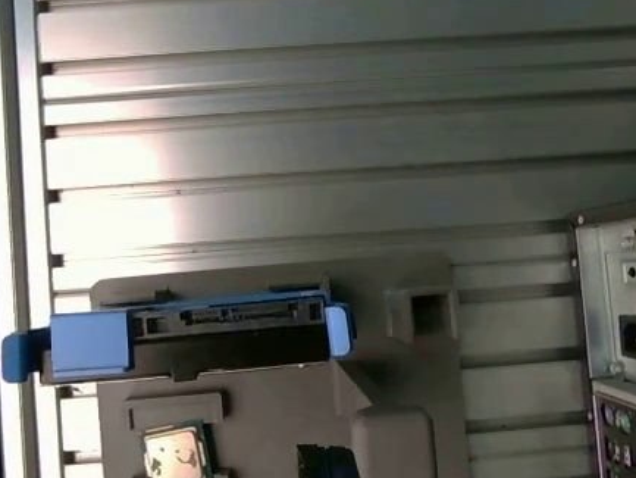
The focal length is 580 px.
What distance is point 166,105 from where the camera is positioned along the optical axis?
0.357 m

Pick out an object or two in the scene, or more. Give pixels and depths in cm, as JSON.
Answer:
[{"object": "ribbed bench", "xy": [332, 111], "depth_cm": 36.4}, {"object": "disk", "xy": [191, 336], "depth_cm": 19.7}, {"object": "grey fixture", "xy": [404, 390], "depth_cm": 35.2}]

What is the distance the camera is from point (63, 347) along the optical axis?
0.189m

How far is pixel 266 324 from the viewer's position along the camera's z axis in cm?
20.0

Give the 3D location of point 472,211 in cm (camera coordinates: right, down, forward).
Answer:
(9.5, -1.7, 36.7)

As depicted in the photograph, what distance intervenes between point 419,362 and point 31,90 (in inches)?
11.44

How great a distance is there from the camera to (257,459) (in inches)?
13.45

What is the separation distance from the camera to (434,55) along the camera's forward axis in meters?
0.371

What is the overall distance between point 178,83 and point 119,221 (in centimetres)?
9.3

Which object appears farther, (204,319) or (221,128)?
(221,128)

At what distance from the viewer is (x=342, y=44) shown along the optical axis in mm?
367

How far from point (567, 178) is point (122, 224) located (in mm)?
279

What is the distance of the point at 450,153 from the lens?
36.8cm

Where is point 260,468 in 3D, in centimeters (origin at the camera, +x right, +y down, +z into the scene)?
(-3.4, 13.7, 34.2)

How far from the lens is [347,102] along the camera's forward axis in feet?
1.198

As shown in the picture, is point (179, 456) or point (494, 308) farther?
point (494, 308)

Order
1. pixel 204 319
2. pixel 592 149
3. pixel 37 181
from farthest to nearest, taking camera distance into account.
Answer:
1. pixel 592 149
2. pixel 37 181
3. pixel 204 319

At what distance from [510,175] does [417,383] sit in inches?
5.55
